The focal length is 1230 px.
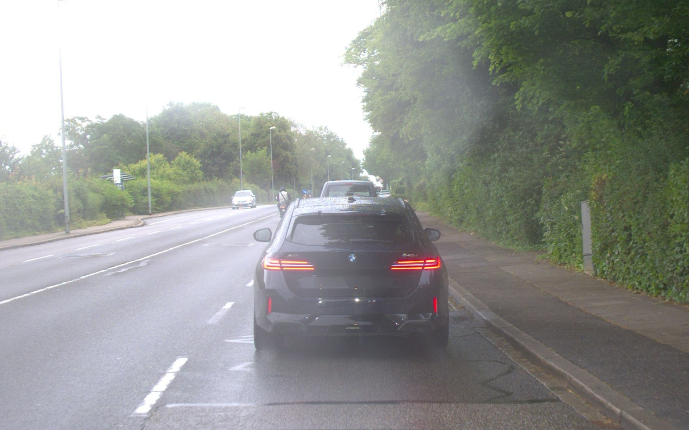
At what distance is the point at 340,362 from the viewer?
10.7m

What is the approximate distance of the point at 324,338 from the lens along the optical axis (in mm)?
10728

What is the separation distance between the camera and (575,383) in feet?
32.1

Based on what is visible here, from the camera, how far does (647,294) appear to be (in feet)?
52.3

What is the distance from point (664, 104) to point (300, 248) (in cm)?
780

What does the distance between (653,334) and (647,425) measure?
14.5 feet

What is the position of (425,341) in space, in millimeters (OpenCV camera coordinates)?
(727, 1132, 10720)

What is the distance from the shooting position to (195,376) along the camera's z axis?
10662mm

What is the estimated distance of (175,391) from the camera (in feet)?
32.2

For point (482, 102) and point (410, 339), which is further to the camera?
point (482, 102)

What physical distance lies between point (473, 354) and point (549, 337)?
1544mm

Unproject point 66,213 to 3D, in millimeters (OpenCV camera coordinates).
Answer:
(-12738, 125, 56928)

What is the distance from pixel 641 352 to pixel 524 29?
917 cm

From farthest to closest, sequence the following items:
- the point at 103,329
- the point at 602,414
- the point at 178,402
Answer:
1. the point at 103,329
2. the point at 178,402
3. the point at 602,414

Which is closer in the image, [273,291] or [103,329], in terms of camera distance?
[273,291]

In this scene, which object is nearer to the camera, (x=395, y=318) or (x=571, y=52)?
(x=395, y=318)

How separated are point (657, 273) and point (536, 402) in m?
6.94

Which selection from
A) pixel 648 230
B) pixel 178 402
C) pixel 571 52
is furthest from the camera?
pixel 571 52

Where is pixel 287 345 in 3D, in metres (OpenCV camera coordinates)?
(-0.48, 1.18, 10.83)

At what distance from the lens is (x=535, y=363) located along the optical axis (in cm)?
1119

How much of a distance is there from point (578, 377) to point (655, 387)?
787 mm

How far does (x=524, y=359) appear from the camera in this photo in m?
10.7

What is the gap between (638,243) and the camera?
16.5 m
